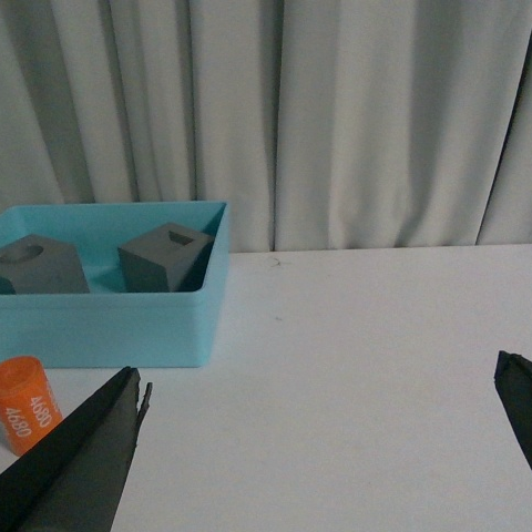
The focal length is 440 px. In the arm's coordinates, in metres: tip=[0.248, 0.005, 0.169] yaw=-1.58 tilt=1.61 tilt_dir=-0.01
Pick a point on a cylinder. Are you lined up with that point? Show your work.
Cylinder: at (21, 402)
Where the gripper would land if lowered vertically: below the image
Offset right in the image ≈ -0.212 m
Offset up in the image ≈ 0.187 m
Image right, in the arm's axes = (cos(yaw), sin(yaw)) = (cos(-1.58), sin(-1.58)) = (-0.009, -1.000)
Image up, in the arm's axes = (-sin(yaw), cos(yaw)) = (1.000, -0.009)
Move = offset right × image right + offset up × image up = -0.212 × (-0.009, -1.000) + 0.187 × (1.000, -0.009) = (0.189, 0.210) m
Goal = tip + move = (0.248, 0.005) + (0.189, 0.210) = (0.437, 0.215) m
Length of the move = √(0.189² + 0.210²) = 0.283 m
Lined up (within 0.02 m)? 0.283 ≥ 0.02, so no
